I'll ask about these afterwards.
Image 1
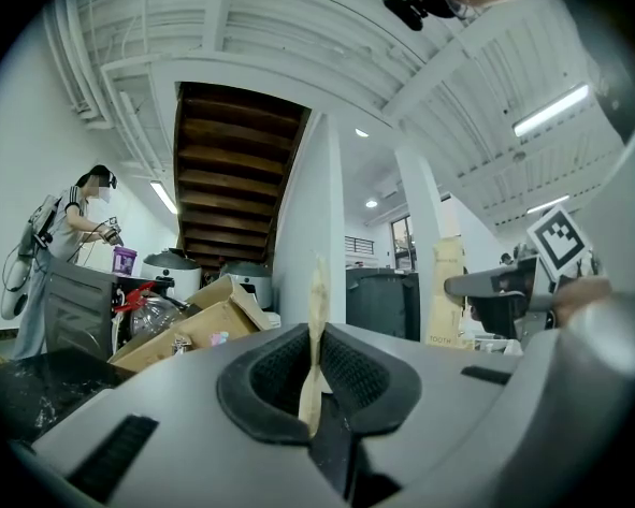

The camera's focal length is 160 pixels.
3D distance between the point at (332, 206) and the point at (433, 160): 2.04 m
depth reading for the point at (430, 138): 1.54 m
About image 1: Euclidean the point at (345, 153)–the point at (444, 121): 3.36 m
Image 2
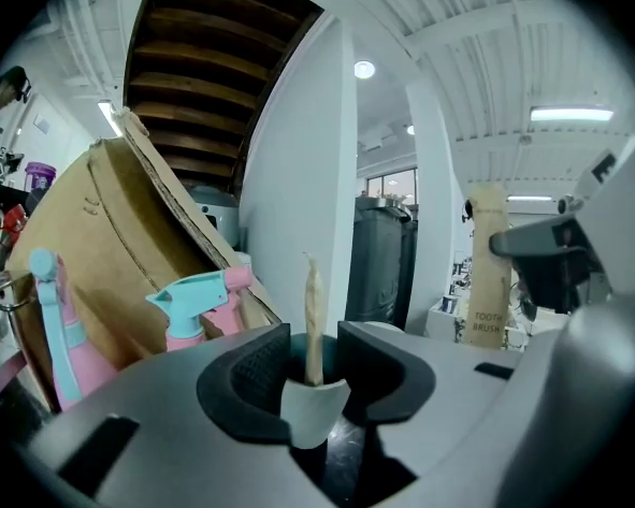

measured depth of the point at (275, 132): 1.08 m
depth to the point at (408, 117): 3.65 m
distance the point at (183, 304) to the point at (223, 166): 2.03 m
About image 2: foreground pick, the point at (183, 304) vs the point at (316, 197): the point at (183, 304)
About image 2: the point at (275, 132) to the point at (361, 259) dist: 1.17 m
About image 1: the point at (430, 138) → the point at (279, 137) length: 1.84 m
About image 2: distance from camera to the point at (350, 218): 0.58 m
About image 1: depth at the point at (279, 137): 1.41 m
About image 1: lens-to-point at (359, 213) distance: 6.53 m
